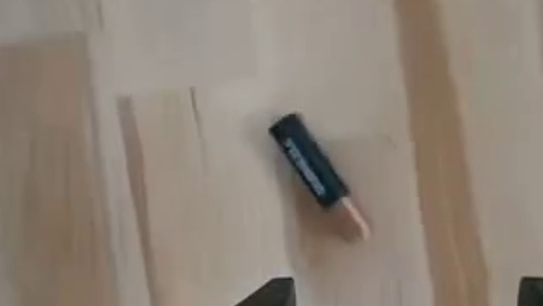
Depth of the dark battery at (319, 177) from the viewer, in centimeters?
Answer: around 17.5 cm
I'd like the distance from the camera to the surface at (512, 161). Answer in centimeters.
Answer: around 17.0 cm
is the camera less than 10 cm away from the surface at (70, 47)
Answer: no
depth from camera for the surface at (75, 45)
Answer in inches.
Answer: around 7.5 in
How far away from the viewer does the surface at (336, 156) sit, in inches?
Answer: around 7.0 in
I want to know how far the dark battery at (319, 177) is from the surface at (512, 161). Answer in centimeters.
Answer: around 6.2 cm
